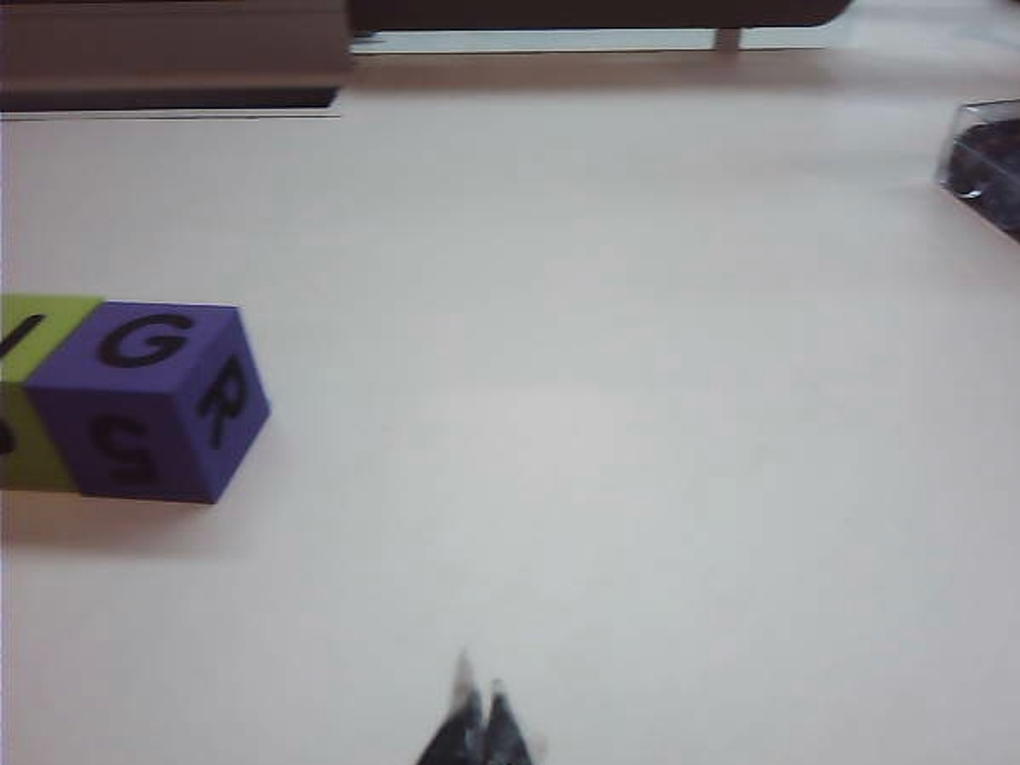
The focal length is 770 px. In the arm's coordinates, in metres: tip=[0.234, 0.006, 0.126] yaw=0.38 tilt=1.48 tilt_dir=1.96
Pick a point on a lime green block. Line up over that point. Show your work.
Lime green block: at (40, 322)
Spot straight below the gripper: below the image
Error right in the image ≈ -0.177 m
Error up in the image ≈ 0.179 m
Image right, in the arm's axes = (cos(yaw), sin(yaw)) = (cos(0.38), sin(0.38)) = (0.929, 0.371)
Image up, in the arm's axes = (-sin(yaw), cos(yaw)) = (-0.371, 0.929)
Move = error right × image right + error up × image up = -0.177 × (0.929, 0.371) + 0.179 × (-0.371, 0.929) = (-0.231, 0.101) m
Target = tip + move = (0.234, 0.006) + (-0.231, 0.101) = (0.003, 0.107) m
Distance to move = √((-0.231)² + 0.101²) = 0.252 m
Lined up before the move (within 0.02 m)? 0.252 ≥ 0.02, so no
